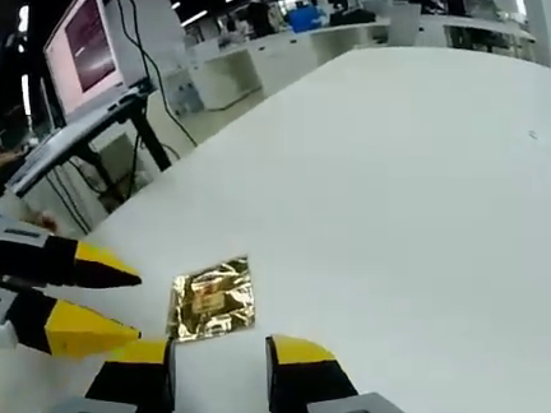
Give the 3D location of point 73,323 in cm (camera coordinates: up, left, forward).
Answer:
(-5.6, 9.2, 9.2)

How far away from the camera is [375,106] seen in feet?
1.192

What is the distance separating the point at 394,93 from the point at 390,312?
0.373 m

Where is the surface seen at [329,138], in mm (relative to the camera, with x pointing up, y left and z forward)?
(83, -68, 320)

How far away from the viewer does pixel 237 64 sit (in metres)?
3.218

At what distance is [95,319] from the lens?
102mm

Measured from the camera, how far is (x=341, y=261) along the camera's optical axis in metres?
0.176

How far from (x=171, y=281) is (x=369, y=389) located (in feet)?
0.555

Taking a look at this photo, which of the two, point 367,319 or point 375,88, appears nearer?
point 367,319

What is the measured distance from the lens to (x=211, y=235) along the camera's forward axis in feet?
0.782

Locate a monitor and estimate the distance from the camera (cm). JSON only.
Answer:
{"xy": [86, 38], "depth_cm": 33.7}

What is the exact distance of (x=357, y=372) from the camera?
115 millimetres

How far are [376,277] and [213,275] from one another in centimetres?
11.8

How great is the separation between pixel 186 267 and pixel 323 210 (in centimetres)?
12.3

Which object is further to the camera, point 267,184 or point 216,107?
point 216,107

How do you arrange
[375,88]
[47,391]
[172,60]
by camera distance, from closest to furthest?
[47,391] → [375,88] → [172,60]

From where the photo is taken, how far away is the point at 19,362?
0.487 ft

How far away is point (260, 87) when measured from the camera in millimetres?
3515
